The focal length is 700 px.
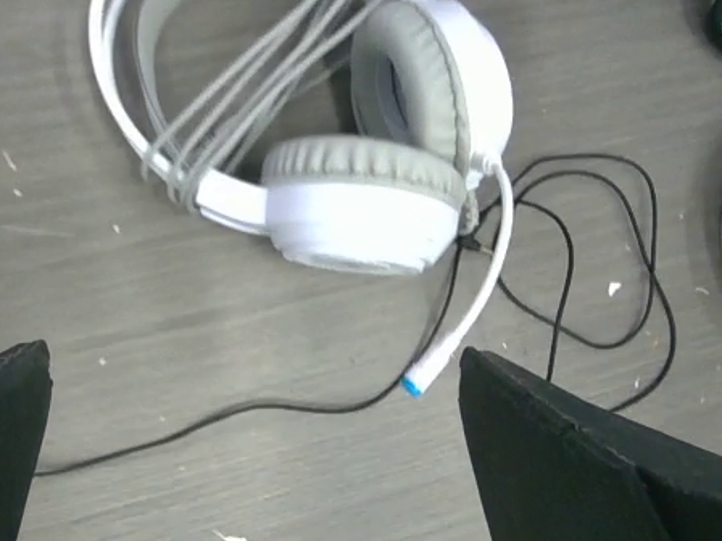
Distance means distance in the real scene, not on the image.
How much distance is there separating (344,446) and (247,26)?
0.249 meters

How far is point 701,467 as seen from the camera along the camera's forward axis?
3.46 inches

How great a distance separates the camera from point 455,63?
1.057 ft

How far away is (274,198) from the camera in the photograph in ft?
1.070

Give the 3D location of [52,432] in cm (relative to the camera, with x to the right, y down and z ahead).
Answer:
(-16.7, 8.8, 35.6)

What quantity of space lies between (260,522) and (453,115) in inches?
9.66

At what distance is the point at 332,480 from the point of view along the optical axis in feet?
1.330

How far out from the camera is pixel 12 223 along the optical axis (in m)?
0.351

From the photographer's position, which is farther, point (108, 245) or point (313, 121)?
point (313, 121)

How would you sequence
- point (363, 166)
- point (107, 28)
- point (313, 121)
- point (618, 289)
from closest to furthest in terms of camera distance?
point (363, 166)
point (107, 28)
point (313, 121)
point (618, 289)

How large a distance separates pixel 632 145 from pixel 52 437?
0.395 metres

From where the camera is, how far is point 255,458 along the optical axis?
39.1 centimetres

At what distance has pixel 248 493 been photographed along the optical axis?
0.390m

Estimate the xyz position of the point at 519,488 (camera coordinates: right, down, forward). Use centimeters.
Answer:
(2.5, 3.6, 11.8)

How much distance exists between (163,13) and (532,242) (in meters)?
0.256

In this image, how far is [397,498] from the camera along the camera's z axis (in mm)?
418

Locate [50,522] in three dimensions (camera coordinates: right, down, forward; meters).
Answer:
(-0.167, 0.137, 0.355)

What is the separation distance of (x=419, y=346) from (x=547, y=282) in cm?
9.2

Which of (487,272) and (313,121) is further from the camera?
(487,272)

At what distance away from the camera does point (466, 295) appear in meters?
0.434

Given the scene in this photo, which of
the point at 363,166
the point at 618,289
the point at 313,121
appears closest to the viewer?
the point at 363,166

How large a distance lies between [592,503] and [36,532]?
348 millimetres

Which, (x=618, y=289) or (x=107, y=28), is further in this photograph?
(x=618, y=289)
